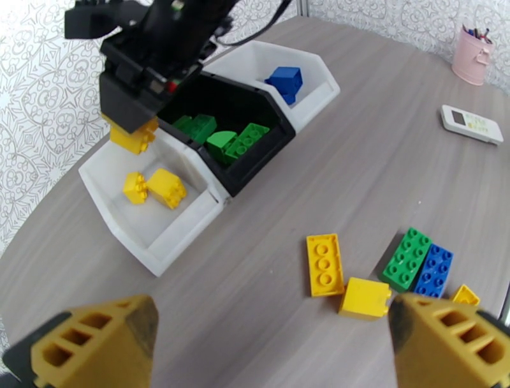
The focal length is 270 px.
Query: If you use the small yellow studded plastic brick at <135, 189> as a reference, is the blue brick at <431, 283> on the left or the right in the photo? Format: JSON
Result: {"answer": "right"}
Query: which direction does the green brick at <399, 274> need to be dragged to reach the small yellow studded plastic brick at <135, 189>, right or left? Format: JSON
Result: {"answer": "left"}
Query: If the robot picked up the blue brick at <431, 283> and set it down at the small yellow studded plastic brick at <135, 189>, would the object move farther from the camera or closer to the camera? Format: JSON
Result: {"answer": "farther"}
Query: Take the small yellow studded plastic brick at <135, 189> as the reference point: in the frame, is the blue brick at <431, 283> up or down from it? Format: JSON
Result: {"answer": "down"}
